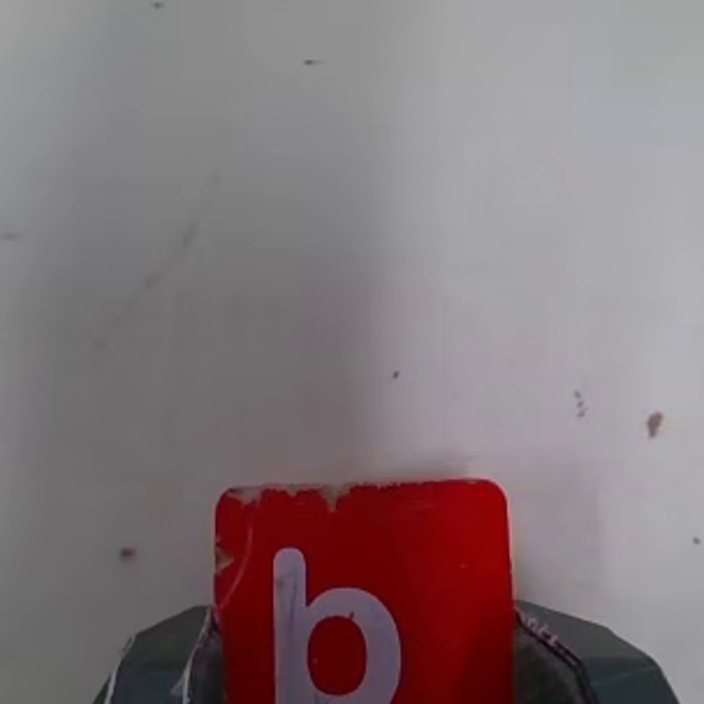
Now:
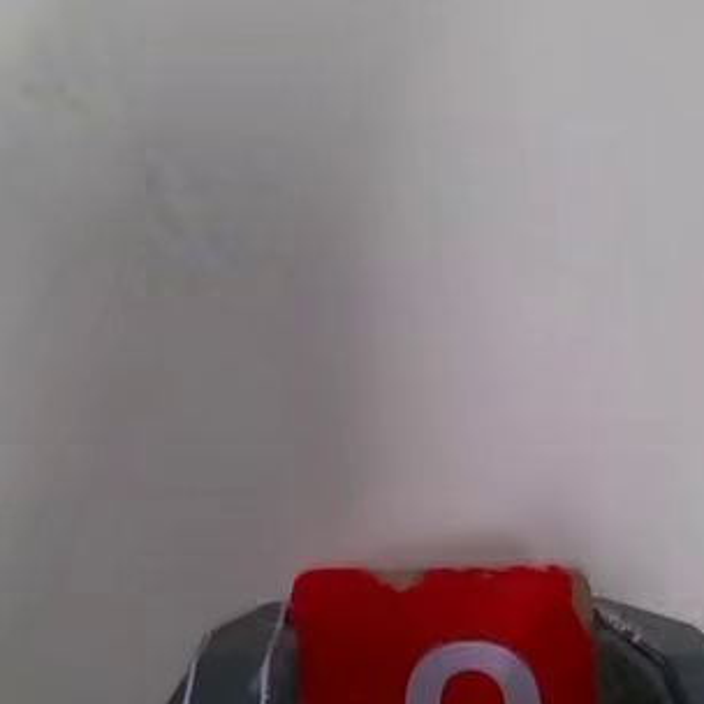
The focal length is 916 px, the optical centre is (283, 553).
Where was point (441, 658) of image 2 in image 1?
moved
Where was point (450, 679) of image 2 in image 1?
moved
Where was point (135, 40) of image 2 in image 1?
out of view
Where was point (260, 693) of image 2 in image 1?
on the gripper
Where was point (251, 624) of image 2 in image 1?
on the gripper
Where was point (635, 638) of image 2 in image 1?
on the gripper
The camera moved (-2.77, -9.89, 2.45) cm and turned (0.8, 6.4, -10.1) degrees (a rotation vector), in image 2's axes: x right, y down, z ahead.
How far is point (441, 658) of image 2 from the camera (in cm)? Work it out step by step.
In image 1: it moved, so can't triangulate
Estimated depth ≈ 9.2 cm
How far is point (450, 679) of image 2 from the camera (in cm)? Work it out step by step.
In image 1: it moved, so can't triangulate
Estimated depth ≈ 9.2 cm
